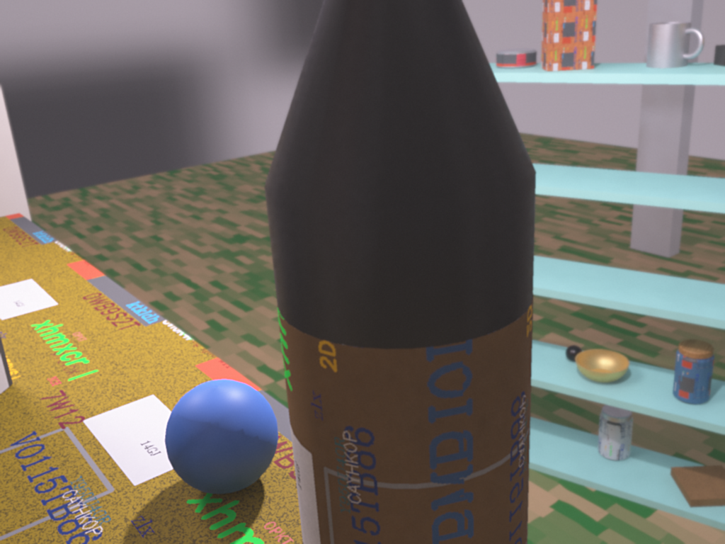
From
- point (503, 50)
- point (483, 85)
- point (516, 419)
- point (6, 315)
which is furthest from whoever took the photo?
point (503, 50)

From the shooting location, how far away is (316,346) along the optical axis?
195 mm

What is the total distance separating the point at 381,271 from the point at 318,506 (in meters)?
0.082

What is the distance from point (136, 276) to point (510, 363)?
3.171 m

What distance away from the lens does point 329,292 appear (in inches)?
7.33

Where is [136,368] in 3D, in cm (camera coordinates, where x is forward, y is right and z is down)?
(51.2, -15.7, 6.7)

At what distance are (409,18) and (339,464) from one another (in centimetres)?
12.0

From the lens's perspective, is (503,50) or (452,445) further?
(503,50)

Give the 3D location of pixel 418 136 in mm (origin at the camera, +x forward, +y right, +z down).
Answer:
(174, 13, -32)

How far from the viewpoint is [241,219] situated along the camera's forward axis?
3949 mm

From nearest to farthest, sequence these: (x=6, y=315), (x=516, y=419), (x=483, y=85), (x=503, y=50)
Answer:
1. (x=483, y=85)
2. (x=516, y=419)
3. (x=6, y=315)
4. (x=503, y=50)

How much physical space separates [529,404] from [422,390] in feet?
0.149

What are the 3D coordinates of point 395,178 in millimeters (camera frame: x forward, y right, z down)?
(173, 8, -22)

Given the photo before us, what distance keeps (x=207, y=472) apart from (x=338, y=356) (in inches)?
7.31

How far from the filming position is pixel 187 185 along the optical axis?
15.663ft

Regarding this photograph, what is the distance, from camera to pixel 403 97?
0.174 meters

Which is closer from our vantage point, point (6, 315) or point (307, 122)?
point (307, 122)

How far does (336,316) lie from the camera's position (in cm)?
18.8

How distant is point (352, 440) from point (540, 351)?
5.475ft

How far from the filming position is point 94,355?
53.6 centimetres

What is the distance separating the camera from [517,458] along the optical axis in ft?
0.704

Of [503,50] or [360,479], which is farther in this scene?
[503,50]

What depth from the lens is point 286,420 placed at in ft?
1.436
